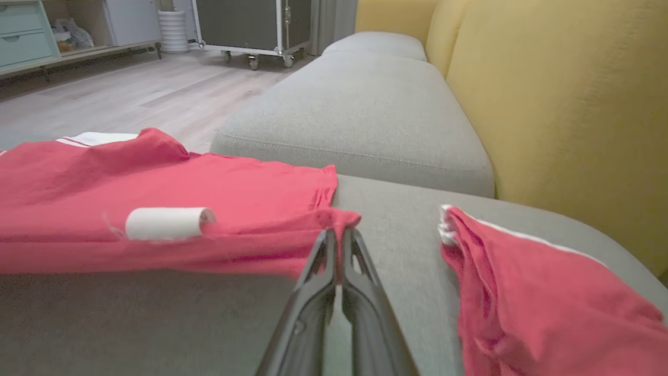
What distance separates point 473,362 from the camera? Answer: approx. 15.3 centimetres
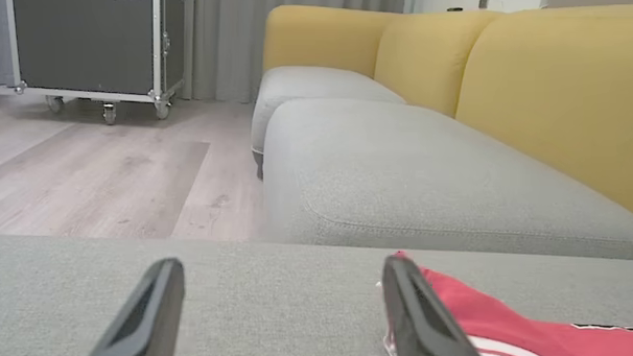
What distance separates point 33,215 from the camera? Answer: approx. 139.4 centimetres
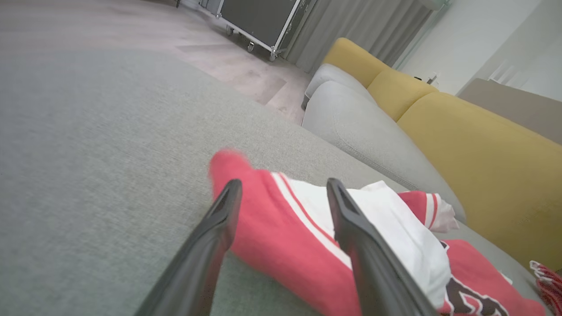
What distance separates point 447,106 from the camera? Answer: approx. 118.0 centimetres
